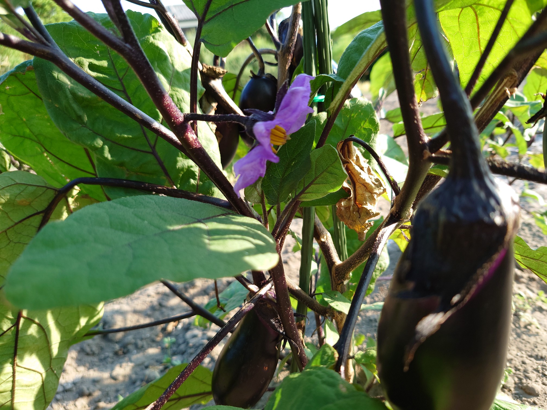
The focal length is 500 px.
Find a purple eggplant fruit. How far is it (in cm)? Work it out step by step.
Pixel: (259, 93)
Opposite edges: (243, 110), (273, 76)
Size in pixels = √((273 - 243)² + (110 - 76)²) = 45 px
True size ≈ 3.6 cm
Distance = focal length × true size / size in pixels = 500 × 3.6 / 45 = 40.0 cm
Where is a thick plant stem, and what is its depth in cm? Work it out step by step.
Pixel: (360, 294)
Opposite edges: (335, 368), (391, 217)
Size in pixels = √((391 - 335)² + (368 - 217)²) = 161 px
True size ≈ 7.2 cm
Distance = focal length × true size / size in pixels = 500 × 7.2 / 161 = 22.4 cm
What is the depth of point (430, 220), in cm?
15.9
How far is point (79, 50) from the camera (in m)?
0.301
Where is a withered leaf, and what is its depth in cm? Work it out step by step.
Pixel: (358, 191)
Opposite edges: (352, 143), (362, 240)
Size in pixels = √((362 - 352)² + (240 - 143)²) = 98 px
True size ≈ 6.2 cm
Distance = focal length × true size / size in pixels = 500 × 6.2 / 98 = 31.6 cm
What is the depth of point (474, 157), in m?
0.152
